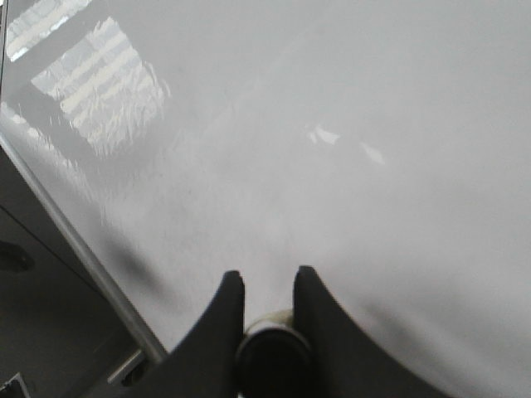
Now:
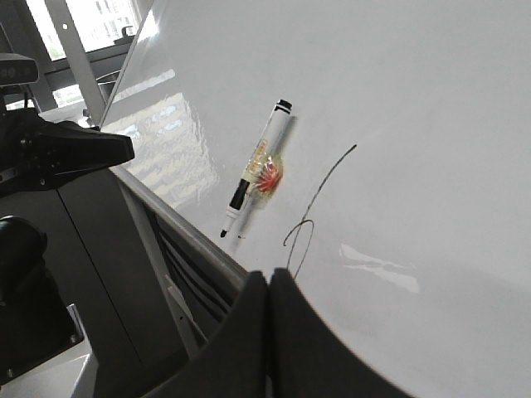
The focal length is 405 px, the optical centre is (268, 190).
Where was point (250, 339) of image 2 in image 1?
on the gripper
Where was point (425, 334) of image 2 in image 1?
out of view
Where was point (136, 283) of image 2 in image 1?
hidden
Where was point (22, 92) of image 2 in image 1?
moved
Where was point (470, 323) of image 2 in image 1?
out of view
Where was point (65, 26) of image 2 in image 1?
out of view
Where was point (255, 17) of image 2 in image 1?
out of view
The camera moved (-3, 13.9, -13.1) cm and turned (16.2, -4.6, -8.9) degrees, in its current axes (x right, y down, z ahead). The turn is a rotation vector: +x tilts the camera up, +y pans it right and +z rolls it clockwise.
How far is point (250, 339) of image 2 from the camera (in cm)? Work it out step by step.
Same point in image 1: it moves with the camera, so can't triangulate
Depth by eye ≈ 7.7 cm
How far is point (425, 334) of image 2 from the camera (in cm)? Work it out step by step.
Same point in image 1: out of view, so can't triangulate
Depth by eye ≈ 23.4 cm
